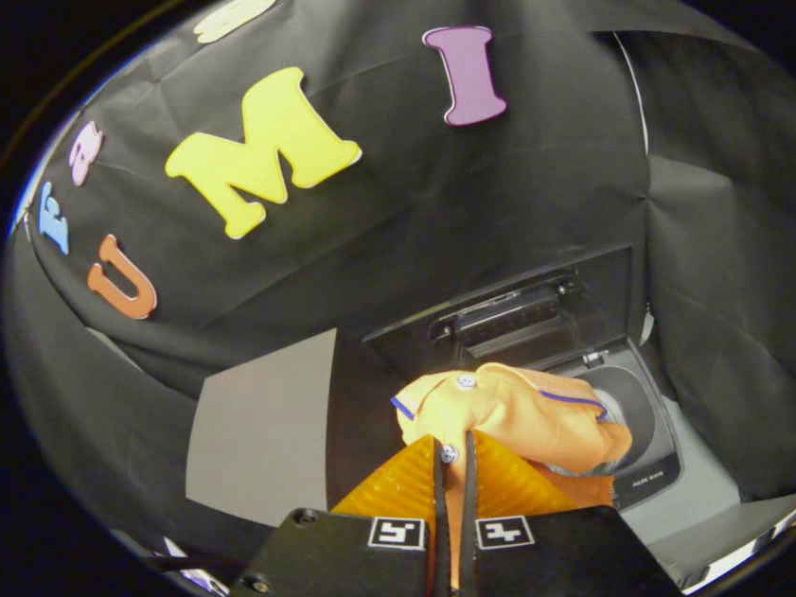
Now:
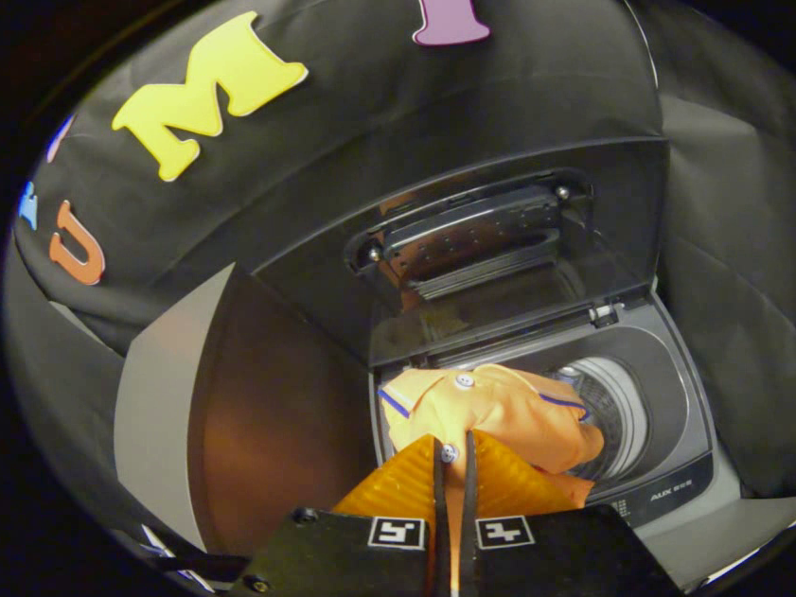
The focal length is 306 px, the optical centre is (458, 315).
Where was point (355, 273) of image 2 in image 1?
[432, 342]
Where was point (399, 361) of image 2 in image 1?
hidden
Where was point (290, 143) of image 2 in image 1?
[344, 215]
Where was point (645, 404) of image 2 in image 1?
[628, 421]
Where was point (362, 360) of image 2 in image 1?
hidden
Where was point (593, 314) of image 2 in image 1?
[586, 359]
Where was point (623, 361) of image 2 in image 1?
[610, 391]
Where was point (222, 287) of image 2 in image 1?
[330, 351]
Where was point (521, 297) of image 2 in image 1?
[537, 350]
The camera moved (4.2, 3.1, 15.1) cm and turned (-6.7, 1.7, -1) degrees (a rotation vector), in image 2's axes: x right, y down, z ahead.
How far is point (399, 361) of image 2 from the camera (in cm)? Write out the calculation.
In image 1: hidden, so can't triangulate
Depth ≈ 35.9 cm
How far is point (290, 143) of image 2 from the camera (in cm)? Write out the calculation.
In image 1: (344, 215)
Lens distortion: too large to triangulate
Depth ≈ 37.4 cm
